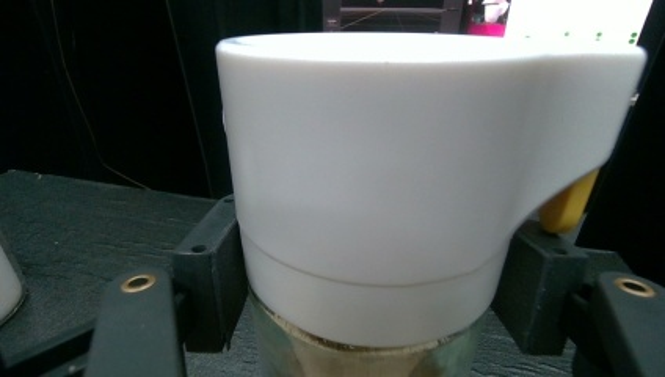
Operator: Let me know the depth of the point at x=43, y=195.
Robot: Estimated at 12.6 in.
Operator: Between the point at x=541, y=297 and the point at x=141, y=239, which is further from where the shot was taken?
Robot: The point at x=141, y=239 is farther.
Operator: How much is the distance from the point at x=635, y=132 to the point at x=410, y=142?
Robot: Estimated: 49.4 in.
Operator: How much further away from here is the point at x=196, y=128 than the point at x=410, y=142?
Robot: The gap is 46.2 in.
